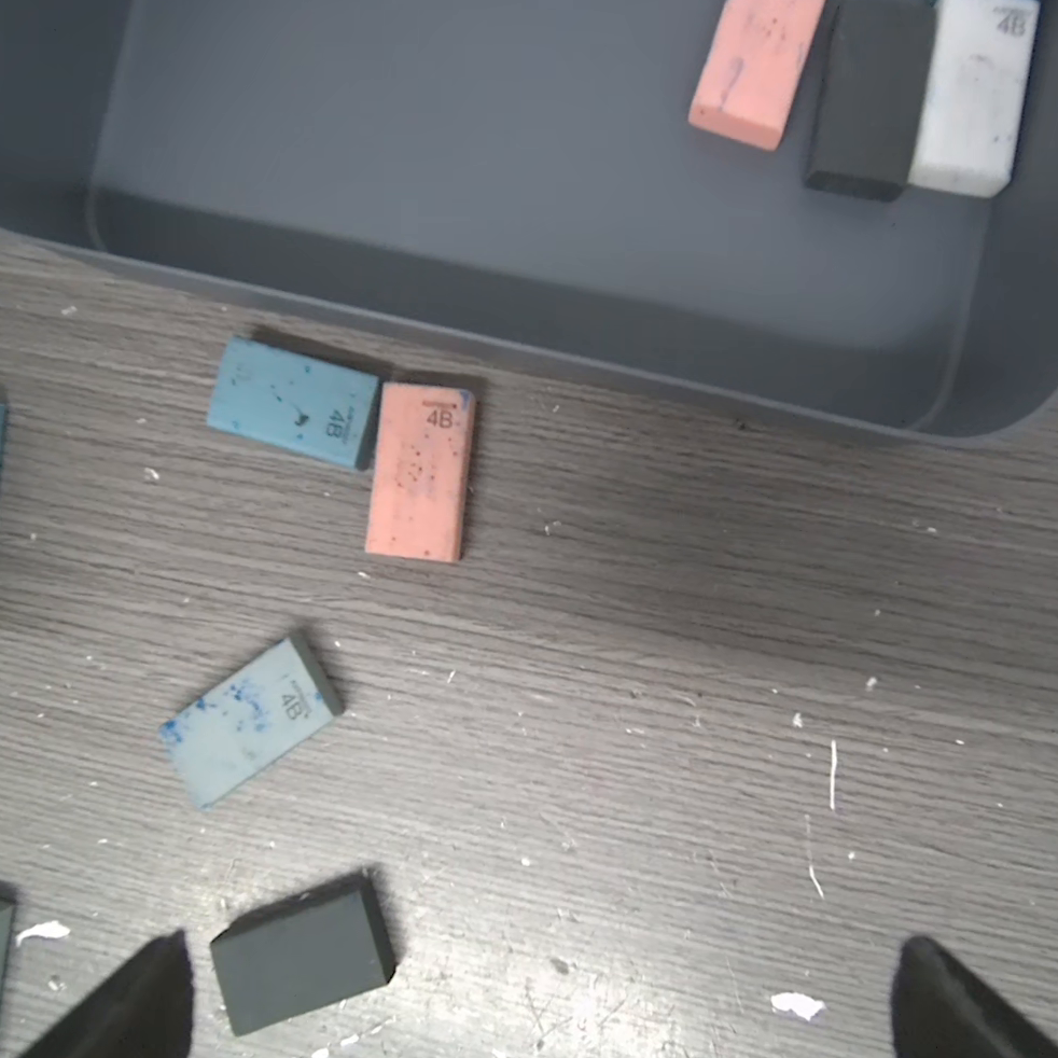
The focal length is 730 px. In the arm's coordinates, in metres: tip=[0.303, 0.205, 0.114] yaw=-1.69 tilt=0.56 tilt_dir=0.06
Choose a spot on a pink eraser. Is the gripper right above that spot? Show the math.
Pink eraser: pixel (745, 97)
Where the gripper would land: (604, 791)
Gap right in the image: about 0.038 m
Gap up in the image: about 0.169 m
Image right, in the arm's axes = (cos(yaw), sin(yaw)) = (cos(-1.69), sin(-1.69)) = (-0.119, -0.993)
Image up, in the arm's axes = (-sin(yaw), cos(yaw)) = (0.993, -0.119)
Move = gap right * image right + gap up * image up = 0.038 * (-0.119, -0.993) + 0.169 * (0.993, -0.119) = (0.163, -0.058) m
Goal = tip + move = (0.303, 0.205) + (0.163, -0.058) = (0.466, 0.147) m
Length of the move = sqrt(0.163^2 + (-0.058)^2) = 0.173 m
Lined up (within 0.02 m)? 0.173 >= 0.02, so no
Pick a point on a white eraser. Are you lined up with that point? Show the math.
White eraser: pixel (982, 21)
Where the gripper would land: (604, 791)
Gap right in the image: about 0.098 m
Gap up in the image: about 0.187 m
Image right, in the arm's axes = (cos(yaw), sin(yaw)) = (cos(-1.69), sin(-1.69)) = (-0.119, -0.993)
Image up, in the arm's axes = (-sin(yaw), cos(yaw)) = (0.993, -0.119)
Move = gap right * image right + gap up * image up = 0.098 * (-0.119, -0.993) + 0.187 * (0.993, -0.119) = (0.174, -0.120) m
Goal = tip + move = (0.303, 0.205) + (0.174, -0.120) = (0.477, 0.085) m
Length of the move = sqrt(0.174^2 + (-0.120)^2) = 0.211 m
Lined up (within 0.02 m)? 0.211 >= 0.02, so no
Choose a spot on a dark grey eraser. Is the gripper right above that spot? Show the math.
Dark grey eraser: pixel (300, 954)
Where the gripper would land: (604, 791)
Gap right in the image: about -0.079 m
Gap up in the image: about -0.039 m
Image right, in the arm's axes = (cos(yaw), sin(yaw)) = (cos(-1.69), sin(-1.69)) = (-0.119, -0.993)
Image up, in the arm's axes = (-sin(yaw), cos(yaw)) = (0.993, -0.119)
Move = gap right * image right + gap up * image up = -0.079 * (-0.119, -0.993) + (-0.039) * (0.993, -0.119) = (-0.029, 0.083) m
Goal = tip + move = (0.303, 0.205) + (-0.029, 0.083) = (0.274, 0.288) m
Length of the move = sqrt((-0.029)^2 + 0.083^2) = 0.088 m
Lined up (within 0.02 m)? 0.088 >= 0.02, so no
